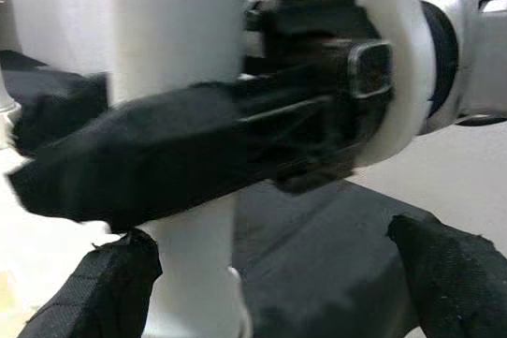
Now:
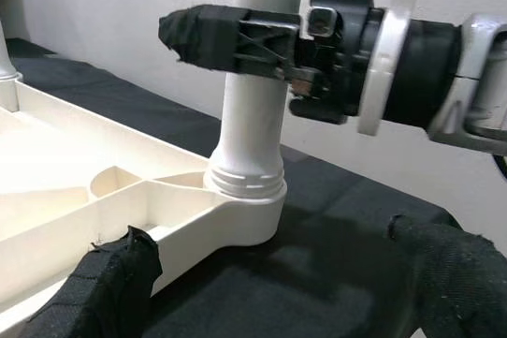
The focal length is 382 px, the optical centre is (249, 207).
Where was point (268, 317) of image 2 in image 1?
hidden
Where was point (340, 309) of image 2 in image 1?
[315, 311]
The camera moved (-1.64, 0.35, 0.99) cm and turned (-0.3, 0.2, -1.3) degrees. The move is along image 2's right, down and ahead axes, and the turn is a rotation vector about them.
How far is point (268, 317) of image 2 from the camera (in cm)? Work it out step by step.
Match in image 1: hidden, so can't triangulate
Depth by eye ≈ 23.0 cm
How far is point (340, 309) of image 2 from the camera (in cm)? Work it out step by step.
Match in image 1: (315, 311)
Lens distortion: small
Without the rotation = (315, 311) rotated by (0.3, -0.2, 1.3) degrees = (311, 310)
Shift in x = 311 − 340 = -29 px
Pixels from centre = 311 − 249 = 62 px
Depth = (focal length × move right − pixels from centre × move ahead) / shift = (382 × (-1.64) − 62 × 0.99) / (-29) = (-626.48 − 61.38) / (-29) = -687.86 / (-29) = 23.7 cm
